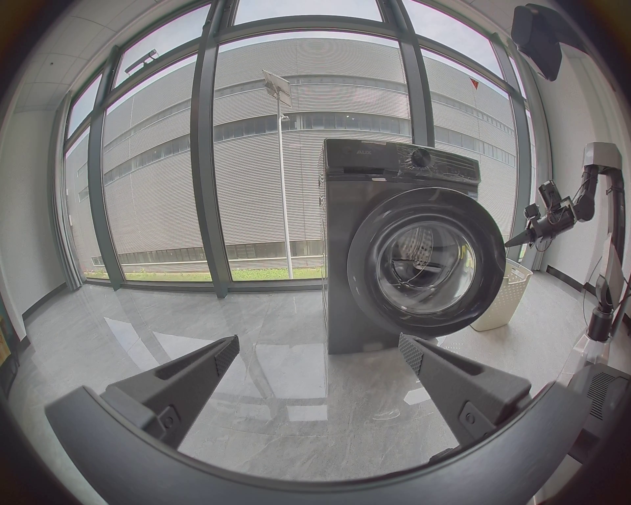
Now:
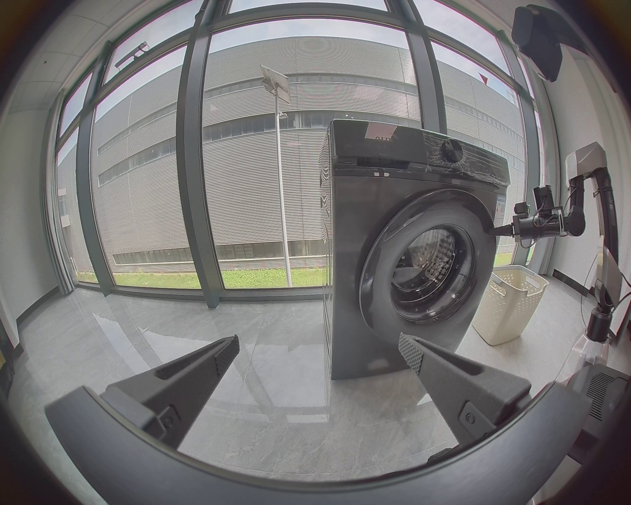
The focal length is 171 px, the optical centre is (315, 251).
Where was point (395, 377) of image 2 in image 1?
[385, 354]
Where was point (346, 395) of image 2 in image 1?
[342, 368]
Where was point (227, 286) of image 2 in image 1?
[234, 278]
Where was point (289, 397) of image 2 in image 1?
[291, 370]
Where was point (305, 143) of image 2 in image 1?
[306, 144]
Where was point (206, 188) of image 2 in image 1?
[216, 187]
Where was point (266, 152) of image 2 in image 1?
[269, 153]
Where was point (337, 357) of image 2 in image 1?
[332, 331]
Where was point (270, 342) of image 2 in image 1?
[275, 325]
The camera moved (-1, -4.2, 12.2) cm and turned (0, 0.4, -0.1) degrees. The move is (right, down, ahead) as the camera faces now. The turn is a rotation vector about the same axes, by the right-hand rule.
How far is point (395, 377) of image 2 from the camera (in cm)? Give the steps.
In image 1: (385, 354)
Lens distortion: too large to triangulate
Estimated depth ≈ 55.7 cm
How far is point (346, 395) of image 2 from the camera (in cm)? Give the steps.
In image 1: (342, 368)
Lens distortion: too large to triangulate
Estimated depth ≈ 51.3 cm
